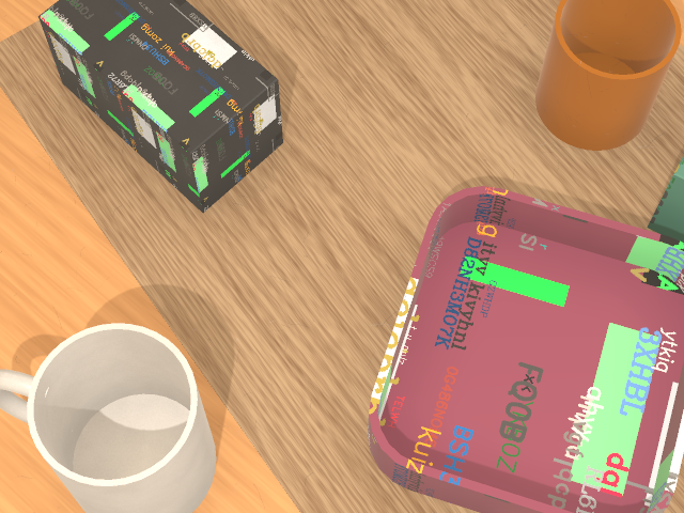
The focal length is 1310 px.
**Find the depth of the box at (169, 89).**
27.6 inches

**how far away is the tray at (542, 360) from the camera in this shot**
28.1 inches

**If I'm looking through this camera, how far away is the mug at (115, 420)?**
27.5 inches

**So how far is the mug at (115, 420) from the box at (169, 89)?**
7.1 inches

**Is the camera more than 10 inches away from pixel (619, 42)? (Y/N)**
Y

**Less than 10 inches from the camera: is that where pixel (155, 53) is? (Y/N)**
N

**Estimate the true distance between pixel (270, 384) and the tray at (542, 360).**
5.8 inches

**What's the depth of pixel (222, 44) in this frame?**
28.1 inches

